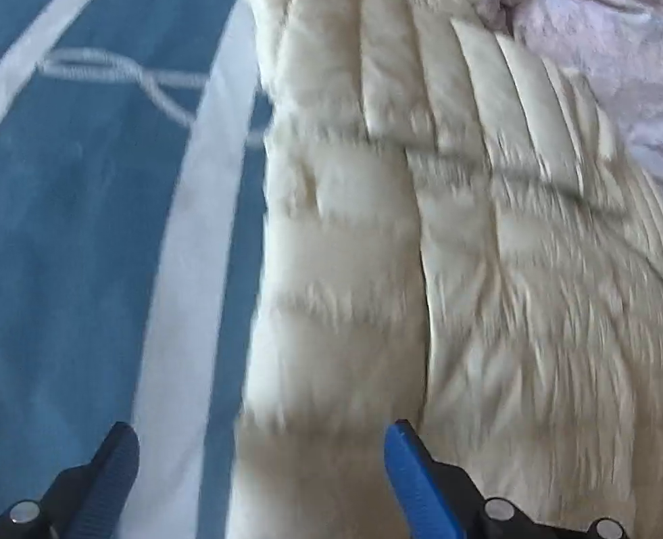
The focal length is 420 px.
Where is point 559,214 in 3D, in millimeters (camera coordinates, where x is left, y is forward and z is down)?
(-167, 268, -44)

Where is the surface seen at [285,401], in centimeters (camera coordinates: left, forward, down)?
(1.5, 13.1, 4.3)

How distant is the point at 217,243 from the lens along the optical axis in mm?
172

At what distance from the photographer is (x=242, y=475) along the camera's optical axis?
0.120 metres

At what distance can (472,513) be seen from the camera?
0.072 metres

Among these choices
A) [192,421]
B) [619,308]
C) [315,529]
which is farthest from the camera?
[619,308]

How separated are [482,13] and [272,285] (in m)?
0.434

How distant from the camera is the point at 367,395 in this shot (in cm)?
14.7

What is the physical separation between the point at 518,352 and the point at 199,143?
0.187 meters

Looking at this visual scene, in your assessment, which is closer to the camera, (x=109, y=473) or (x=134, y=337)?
(x=109, y=473)

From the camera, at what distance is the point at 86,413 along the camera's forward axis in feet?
0.403

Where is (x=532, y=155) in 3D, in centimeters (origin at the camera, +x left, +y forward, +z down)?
(-13.9, 25.4, -8.1)

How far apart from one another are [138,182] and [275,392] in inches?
4.38

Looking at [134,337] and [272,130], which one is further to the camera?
[272,130]

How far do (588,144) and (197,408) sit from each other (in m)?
0.365

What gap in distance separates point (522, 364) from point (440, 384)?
52mm

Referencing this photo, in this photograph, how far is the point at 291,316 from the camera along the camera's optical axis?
0.488ft

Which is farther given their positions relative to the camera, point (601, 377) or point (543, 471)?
point (601, 377)

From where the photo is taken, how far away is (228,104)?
21.0 cm

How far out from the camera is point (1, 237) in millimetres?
133

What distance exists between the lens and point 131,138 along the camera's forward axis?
0.581 ft

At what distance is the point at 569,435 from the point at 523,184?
0.529 ft

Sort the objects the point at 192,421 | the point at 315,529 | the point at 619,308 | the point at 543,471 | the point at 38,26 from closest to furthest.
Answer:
the point at 315,529 → the point at 192,421 → the point at 543,471 → the point at 38,26 → the point at 619,308
